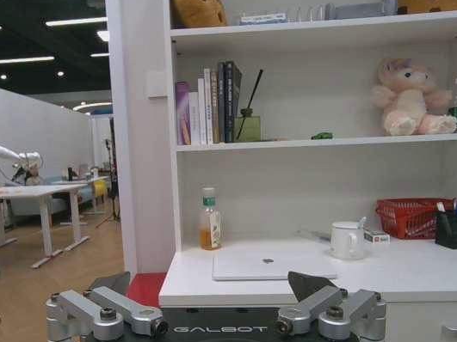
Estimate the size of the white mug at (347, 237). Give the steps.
Real size: about 11.0 cm
Edges: (346, 221), (349, 259)
Apparent size = sqrt((349 - 346)^2 + (259 - 221)^2) = 38 px
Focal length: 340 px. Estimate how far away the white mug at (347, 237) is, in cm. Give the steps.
Distance = focal length * real size / apparent size = 340 * 11.0 / 38 = 98.4 cm
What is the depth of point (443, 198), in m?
1.238
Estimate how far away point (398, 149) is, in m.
1.248
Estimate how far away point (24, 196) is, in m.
3.284
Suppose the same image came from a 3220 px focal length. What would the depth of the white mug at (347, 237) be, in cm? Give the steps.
Distance = focal length * real size / apparent size = 3220 * 11.0 / 38 = 932.1 cm
